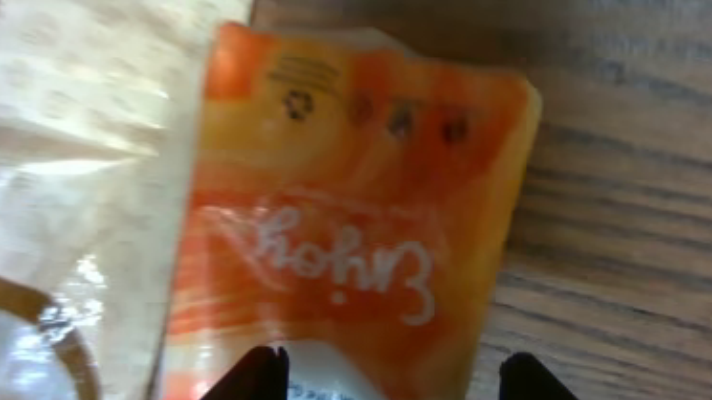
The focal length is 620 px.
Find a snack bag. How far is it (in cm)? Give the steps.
Position in the image: (368, 140)
Opposite edges: (182, 243), (487, 303)
Size in pixels = sqrt((487 - 182)**2 + (303 - 243)**2) = 311 px
Real size ~ 4.9 cm
Depth = focal length * real size / size in pixels = 620 * 4.9 / 311 = 9.8 cm
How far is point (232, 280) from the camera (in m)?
0.099
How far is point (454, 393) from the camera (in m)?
0.098
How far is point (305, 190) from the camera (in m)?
0.094
